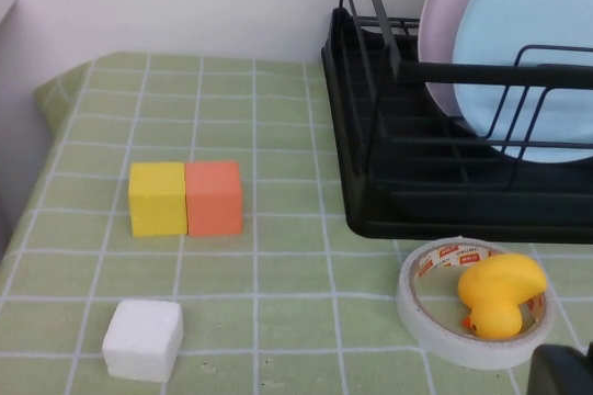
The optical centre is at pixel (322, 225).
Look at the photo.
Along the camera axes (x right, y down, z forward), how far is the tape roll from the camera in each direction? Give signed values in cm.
(6.0, 5.6, 38.8)
